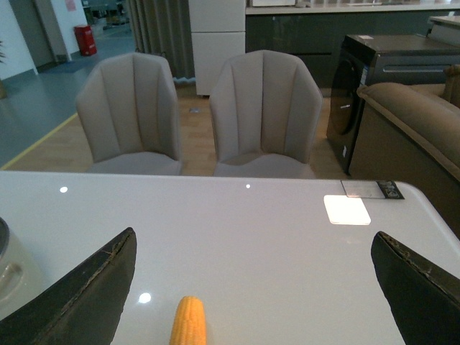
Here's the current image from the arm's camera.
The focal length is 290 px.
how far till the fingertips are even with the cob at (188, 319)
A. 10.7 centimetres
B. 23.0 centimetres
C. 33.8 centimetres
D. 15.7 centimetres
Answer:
D
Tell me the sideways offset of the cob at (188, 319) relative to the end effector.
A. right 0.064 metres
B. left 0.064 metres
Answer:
B
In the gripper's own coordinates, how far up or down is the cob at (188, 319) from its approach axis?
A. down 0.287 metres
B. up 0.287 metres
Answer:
A
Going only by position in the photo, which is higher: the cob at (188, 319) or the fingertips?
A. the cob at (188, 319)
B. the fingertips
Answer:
B
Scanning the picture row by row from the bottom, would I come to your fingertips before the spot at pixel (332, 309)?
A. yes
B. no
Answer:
B
